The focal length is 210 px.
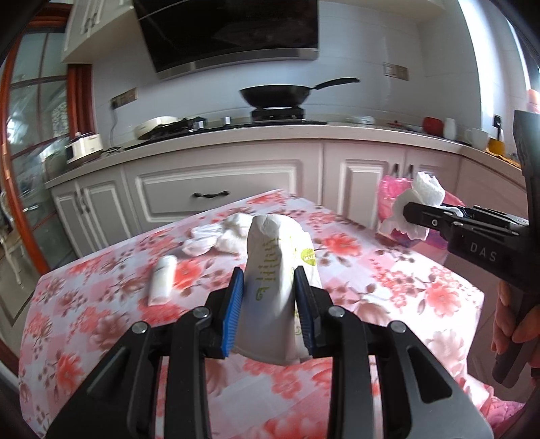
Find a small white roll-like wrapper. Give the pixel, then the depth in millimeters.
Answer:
(162, 283), 276 millimeters

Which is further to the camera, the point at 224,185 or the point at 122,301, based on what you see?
the point at 224,185

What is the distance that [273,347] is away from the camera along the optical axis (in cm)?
9.3

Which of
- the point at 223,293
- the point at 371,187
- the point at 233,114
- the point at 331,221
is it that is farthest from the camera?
the point at 233,114

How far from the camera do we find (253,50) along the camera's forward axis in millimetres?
794

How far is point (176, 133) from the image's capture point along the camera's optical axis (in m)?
0.768

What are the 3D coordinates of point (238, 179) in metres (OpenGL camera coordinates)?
(-0.098, 0.138, -0.665)

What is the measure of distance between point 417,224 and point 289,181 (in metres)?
0.525

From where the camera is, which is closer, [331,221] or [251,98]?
[331,221]

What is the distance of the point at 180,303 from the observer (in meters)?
0.274

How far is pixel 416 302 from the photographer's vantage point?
9.29 inches

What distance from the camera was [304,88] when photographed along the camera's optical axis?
68.1 cm

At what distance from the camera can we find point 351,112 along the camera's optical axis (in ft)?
3.304

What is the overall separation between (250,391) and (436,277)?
1.108ft

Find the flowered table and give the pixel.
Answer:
(101, 320)

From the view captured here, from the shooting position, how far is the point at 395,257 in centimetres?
33.0

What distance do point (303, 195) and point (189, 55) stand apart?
3.179 ft

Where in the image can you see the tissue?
(430,190)

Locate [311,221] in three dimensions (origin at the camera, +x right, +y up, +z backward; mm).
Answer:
(95, 1, -466)

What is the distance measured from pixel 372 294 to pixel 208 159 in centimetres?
58.9
